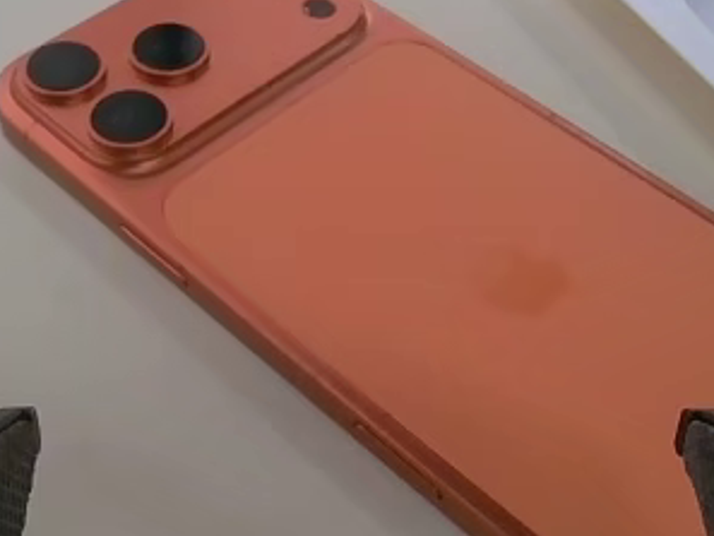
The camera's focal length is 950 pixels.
**Question:** Which one's nearer, the point at (433, 443) or the point at (698, 203)?
a) the point at (433, 443)
b) the point at (698, 203)
**Answer:** a)

**Question:** The point at (280, 174) vs the point at (433, 388): is the first one nearer the camera?
a) No
b) Yes
**Answer:** a)

**Question:** distance from the point at (433, 388) to the point at (703, 157)?
a) 6.5 inches
b) 3.4 inches
**Answer:** b)

**Question:** Could you tell me how far apart the point at (70, 63) and the point at (280, 174) really are?
a) 2.0 inches
b) 1.1 inches
**Answer:** a)

**Question:** Depth to the point at (703, 157), please.
a) 11.2 inches
b) 7.9 inches
**Answer:** b)

